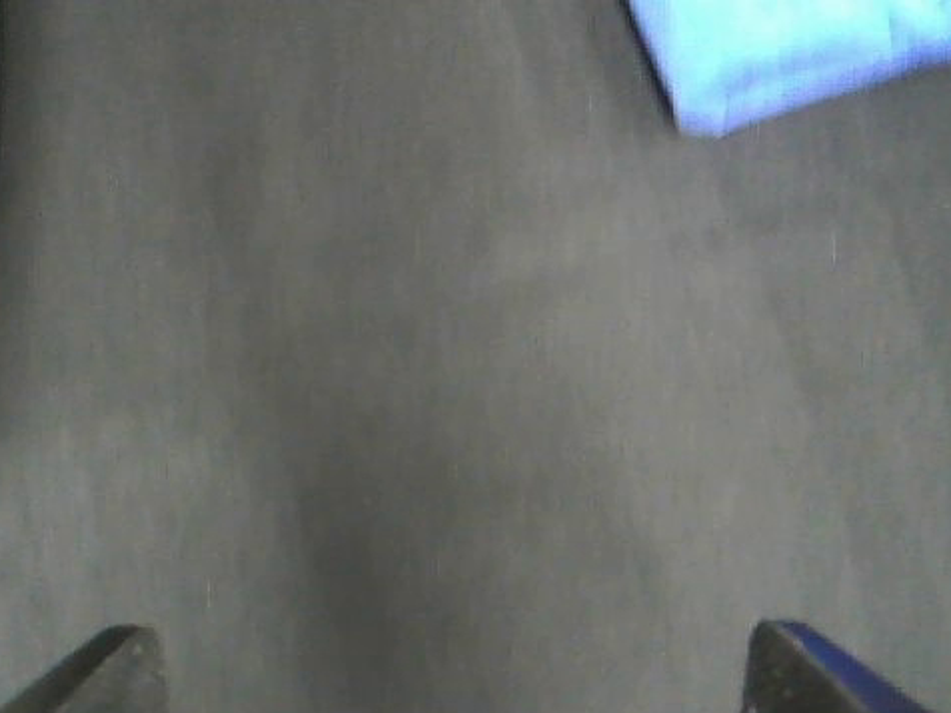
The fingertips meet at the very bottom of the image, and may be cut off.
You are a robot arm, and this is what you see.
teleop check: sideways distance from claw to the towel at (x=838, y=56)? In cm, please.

17.7 cm to the right

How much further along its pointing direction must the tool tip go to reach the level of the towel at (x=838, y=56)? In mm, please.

around 371 mm

